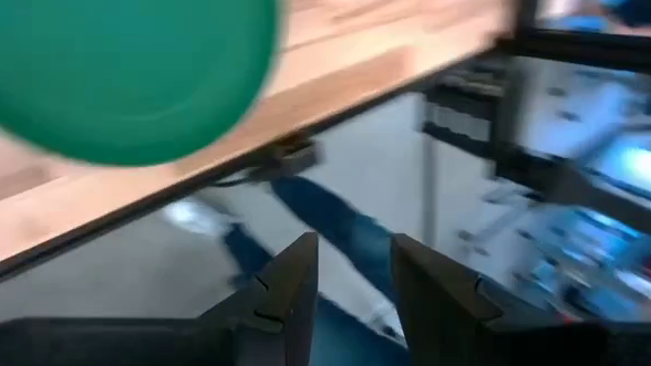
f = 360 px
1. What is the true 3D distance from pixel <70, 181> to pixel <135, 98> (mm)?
around 102 millimeters
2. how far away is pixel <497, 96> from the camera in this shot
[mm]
around 623 millimeters
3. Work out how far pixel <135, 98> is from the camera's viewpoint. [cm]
around 32.3 centimeters
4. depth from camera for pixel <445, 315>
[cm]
around 6.8 centimeters
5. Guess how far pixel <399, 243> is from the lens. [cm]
around 9.4 centimeters
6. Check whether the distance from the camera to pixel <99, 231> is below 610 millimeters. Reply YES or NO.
YES
